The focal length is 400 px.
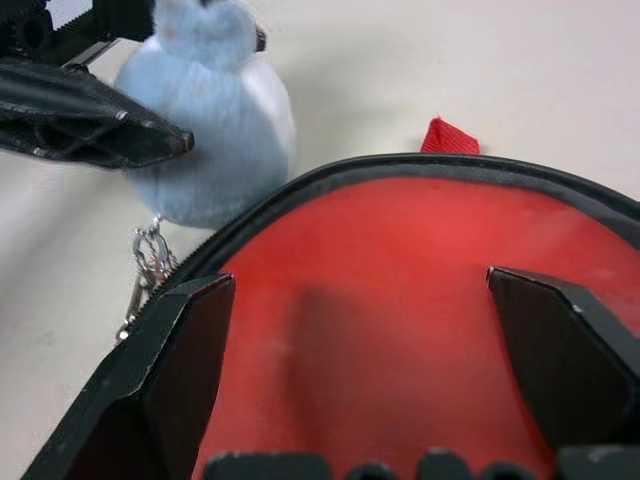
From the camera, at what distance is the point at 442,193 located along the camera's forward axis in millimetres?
127

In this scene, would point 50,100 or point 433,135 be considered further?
point 433,135

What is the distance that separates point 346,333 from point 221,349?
32mm

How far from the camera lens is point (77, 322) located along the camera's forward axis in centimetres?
16.2

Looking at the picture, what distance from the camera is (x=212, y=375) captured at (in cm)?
8.1

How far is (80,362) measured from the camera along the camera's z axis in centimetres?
14.8

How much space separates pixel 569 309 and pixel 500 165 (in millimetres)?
69

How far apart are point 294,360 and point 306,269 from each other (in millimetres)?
27

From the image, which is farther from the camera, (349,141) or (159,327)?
(349,141)

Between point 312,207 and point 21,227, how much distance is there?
0.595ft

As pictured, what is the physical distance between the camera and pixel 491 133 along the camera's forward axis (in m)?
0.16

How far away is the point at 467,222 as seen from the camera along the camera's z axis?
119mm

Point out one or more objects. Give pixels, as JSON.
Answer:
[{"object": "chain", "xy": [146, 256]}]

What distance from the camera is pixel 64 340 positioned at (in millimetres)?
158

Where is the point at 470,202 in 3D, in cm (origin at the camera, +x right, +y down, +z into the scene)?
(5.0, -1.1, 12.3)

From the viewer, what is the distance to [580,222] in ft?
0.38

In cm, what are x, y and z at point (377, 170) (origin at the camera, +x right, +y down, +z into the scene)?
(2.3, -2.4, 14.1)

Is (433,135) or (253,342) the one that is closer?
(253,342)
